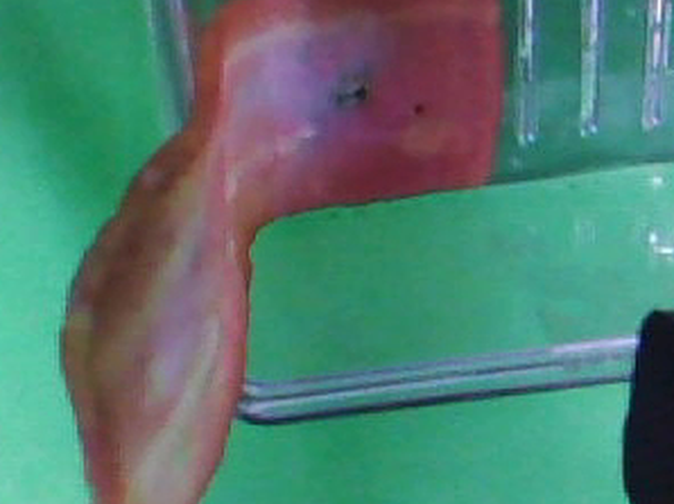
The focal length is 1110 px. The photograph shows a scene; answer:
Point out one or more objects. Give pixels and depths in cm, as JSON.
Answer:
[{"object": "bacon strip", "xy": [279, 202], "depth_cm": 19.3}]

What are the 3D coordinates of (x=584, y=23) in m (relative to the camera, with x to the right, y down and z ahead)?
(0.042, -0.039, 0.192)

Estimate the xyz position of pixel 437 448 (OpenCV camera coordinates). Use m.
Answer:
(0.020, 0.039, 0.239)

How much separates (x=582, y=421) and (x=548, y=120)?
0.070 meters

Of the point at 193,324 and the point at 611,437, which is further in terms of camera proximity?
the point at 611,437

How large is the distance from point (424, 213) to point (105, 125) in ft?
0.189

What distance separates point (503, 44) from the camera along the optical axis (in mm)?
192

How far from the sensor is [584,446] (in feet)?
0.801

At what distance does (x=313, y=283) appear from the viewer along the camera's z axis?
181 millimetres

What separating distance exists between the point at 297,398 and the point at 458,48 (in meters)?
0.064

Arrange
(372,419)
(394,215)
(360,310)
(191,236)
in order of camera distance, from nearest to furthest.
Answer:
(191,236)
(360,310)
(394,215)
(372,419)

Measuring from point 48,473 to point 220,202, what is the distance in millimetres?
107

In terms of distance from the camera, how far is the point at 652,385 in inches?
4.81

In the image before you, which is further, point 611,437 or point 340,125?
point 611,437

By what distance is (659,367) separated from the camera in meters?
0.121

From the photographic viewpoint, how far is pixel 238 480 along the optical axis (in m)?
0.237

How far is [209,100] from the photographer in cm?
14.6

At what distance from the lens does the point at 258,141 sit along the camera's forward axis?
0.184 m
